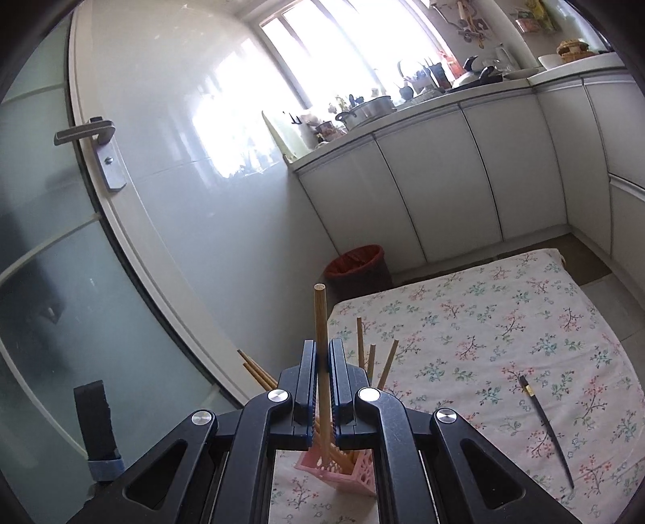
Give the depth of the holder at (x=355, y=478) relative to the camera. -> roughly 18.8cm
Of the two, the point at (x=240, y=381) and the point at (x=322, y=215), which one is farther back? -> the point at (x=322, y=215)
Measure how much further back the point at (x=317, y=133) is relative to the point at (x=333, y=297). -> roughly 31.8cm
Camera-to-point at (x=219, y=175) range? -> roughly 67.1cm
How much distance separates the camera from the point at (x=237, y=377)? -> roughly 42.6cm
